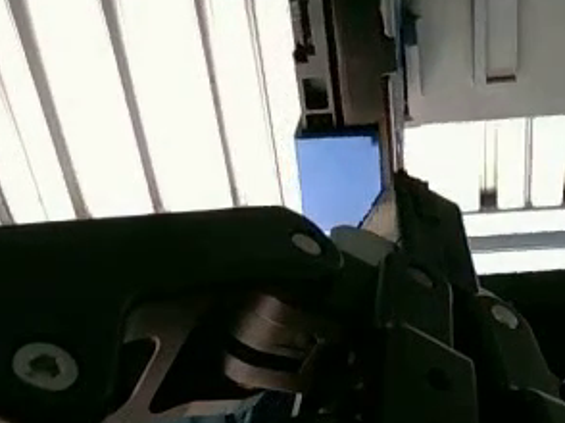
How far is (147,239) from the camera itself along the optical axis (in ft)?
0.327

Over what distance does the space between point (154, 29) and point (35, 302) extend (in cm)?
27.5

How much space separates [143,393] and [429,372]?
0.036 meters

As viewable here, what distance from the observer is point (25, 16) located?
13.60 inches

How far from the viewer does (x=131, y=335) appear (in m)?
0.092

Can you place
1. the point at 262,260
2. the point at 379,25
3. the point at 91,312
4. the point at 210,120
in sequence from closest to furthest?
the point at 91,312, the point at 262,260, the point at 379,25, the point at 210,120

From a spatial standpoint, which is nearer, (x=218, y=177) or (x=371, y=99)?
(x=371, y=99)

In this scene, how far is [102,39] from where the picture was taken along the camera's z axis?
1.136ft

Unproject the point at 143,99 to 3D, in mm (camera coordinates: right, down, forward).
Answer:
(-62, -50, 357)

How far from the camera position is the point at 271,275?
0.336 feet

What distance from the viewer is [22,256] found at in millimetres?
88

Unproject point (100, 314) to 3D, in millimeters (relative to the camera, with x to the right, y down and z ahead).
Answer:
(-20, 11, 85)

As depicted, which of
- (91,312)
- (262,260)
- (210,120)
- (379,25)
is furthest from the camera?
(210,120)

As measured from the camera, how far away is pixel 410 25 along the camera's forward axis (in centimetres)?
30.9

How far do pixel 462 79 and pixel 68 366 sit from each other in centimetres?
27.7

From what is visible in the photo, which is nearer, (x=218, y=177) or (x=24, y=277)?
(x=24, y=277)

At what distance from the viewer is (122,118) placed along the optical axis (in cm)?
36.3

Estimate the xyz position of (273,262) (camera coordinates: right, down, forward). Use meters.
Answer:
(-0.001, 0.007, 0.105)

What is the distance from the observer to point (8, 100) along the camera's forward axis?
365 mm

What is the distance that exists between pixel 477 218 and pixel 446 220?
227 mm

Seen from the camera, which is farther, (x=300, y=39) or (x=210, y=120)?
(x=210, y=120)

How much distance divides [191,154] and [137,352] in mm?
275

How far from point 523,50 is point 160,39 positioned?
155mm
